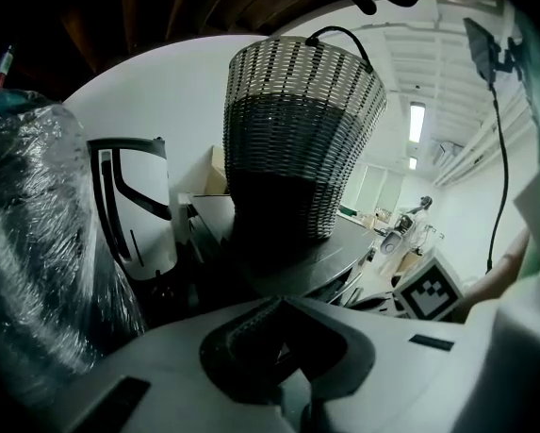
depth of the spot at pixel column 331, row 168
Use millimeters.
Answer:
271mm
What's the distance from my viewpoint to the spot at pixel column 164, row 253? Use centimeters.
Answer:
79.5cm
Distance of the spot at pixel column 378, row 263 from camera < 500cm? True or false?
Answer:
true
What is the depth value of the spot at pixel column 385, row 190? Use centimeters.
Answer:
410.0cm
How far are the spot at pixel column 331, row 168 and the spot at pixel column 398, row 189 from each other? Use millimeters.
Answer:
5592mm
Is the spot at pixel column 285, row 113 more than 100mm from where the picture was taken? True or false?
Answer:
true
